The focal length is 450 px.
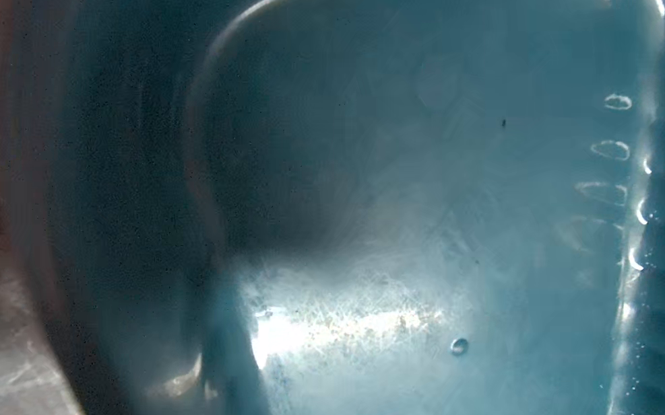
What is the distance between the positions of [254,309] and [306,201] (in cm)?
3.2

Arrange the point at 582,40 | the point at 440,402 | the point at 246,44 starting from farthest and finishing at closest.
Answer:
the point at 440,402 > the point at 582,40 > the point at 246,44

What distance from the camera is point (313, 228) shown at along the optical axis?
0.402 ft

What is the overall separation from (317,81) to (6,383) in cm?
10.7

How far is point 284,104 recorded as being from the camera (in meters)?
0.113

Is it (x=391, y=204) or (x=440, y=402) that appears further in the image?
(x=440, y=402)

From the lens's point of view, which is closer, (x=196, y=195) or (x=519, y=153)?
(x=196, y=195)

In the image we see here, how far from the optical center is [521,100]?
0.128 metres

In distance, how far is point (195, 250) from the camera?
0.111 meters

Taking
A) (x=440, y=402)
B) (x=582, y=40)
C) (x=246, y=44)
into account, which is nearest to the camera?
(x=246, y=44)

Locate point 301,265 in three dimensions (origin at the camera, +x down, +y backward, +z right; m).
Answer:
(0.016, -0.124, -0.009)

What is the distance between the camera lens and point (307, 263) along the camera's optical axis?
0.125 metres

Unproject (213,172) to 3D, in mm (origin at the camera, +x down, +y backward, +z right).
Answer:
(-7, -112, -29)

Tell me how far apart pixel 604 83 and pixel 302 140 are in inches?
3.40

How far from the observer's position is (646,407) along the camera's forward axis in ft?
0.532

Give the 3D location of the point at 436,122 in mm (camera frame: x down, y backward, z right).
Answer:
(-20, -124, 27)

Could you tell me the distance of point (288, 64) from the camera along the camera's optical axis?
0.366ft

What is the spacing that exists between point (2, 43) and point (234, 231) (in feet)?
0.193

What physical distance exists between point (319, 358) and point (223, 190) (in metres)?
0.055

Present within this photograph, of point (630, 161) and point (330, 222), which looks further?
point (630, 161)

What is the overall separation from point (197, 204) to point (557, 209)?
0.106m

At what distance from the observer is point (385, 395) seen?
0.470 ft

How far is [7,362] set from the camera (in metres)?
0.111
